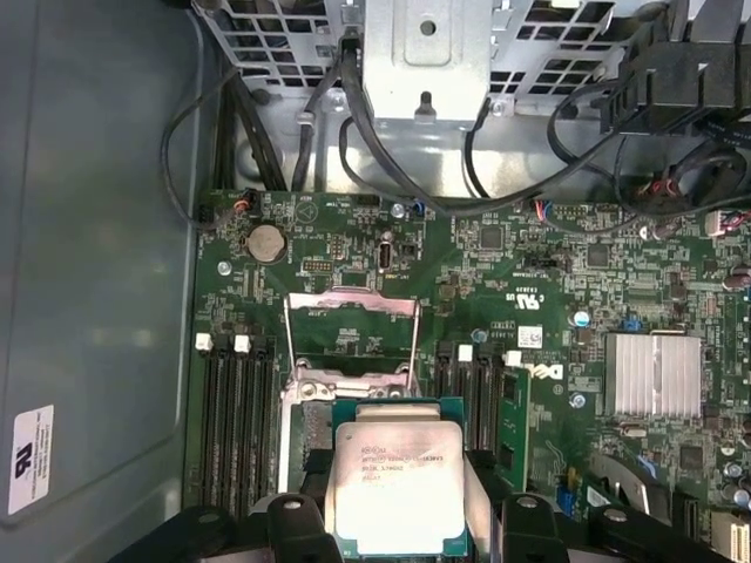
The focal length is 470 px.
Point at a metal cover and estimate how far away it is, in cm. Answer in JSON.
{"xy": [653, 375], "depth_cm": 23.7}
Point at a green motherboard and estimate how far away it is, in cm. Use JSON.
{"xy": [525, 302], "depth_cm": 25.2}
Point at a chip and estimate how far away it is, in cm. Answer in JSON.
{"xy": [599, 252], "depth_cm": 25.2}
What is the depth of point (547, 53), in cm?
22.2
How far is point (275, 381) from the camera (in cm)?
25.3
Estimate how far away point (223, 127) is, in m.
0.276
